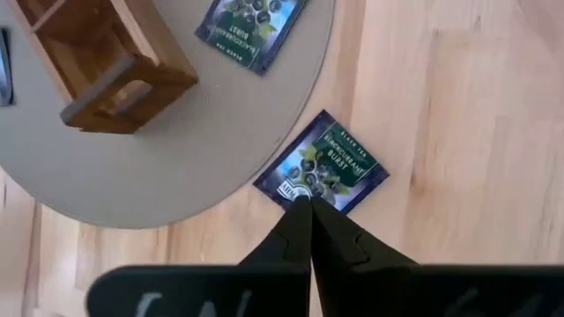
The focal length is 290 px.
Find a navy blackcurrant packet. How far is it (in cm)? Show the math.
Location: (323, 167)
Edge pixels: (289, 146), (352, 207)
Size in pixels = √((352 − 289)² + (207 − 146)²) = 88 px
True size ≈ 6.4 cm
Depth = focal length × true size ÷ size in pixels = 290 × 6.4 ÷ 88 = 21.1 cm
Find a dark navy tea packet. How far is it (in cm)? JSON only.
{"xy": [245, 26], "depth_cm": 21.3}
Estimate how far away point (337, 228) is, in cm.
7.7
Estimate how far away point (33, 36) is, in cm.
20.3
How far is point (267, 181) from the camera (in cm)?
22.0
